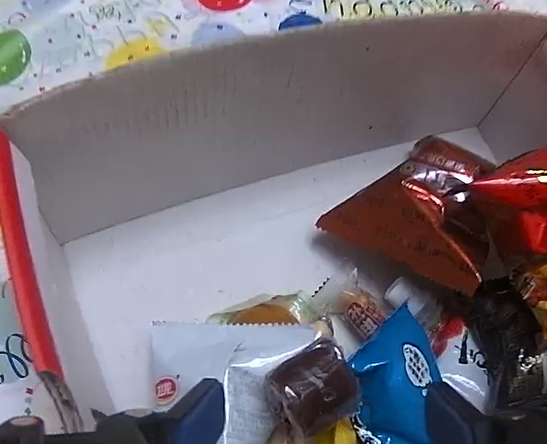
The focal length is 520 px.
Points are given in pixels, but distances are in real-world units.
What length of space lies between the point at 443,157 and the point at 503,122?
0.09 m

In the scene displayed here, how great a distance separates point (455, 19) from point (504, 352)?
6.22 inches

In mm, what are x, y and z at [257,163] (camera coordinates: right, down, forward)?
(-9, -31, 273)

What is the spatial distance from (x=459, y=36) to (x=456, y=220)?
92 millimetres

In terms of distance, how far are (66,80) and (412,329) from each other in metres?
0.25

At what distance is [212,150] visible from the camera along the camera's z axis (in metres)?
0.25

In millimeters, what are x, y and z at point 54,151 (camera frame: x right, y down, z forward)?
(-89, -30, 198)

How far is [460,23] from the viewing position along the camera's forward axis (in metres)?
0.23

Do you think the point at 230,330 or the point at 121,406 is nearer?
the point at 230,330

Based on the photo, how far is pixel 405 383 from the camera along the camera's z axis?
7.85 inches

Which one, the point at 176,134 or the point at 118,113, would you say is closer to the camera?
the point at 118,113

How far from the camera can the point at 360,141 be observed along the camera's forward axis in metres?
0.29

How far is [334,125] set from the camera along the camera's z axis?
0.27 m

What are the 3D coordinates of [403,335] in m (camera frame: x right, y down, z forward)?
(0.055, 0.048, 0.213)

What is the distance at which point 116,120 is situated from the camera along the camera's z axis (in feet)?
0.66

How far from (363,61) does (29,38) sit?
0.761ft

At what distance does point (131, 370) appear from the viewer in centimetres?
23.9

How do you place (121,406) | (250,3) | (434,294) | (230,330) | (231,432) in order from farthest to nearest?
(250,3)
(434,294)
(121,406)
(230,330)
(231,432)

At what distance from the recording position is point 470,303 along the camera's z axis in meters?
0.24

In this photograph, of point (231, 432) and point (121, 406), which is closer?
point (231, 432)

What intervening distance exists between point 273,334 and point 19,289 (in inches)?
3.96

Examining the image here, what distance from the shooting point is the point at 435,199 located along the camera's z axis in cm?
23.8

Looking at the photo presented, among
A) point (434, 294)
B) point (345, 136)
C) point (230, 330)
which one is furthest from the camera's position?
point (345, 136)
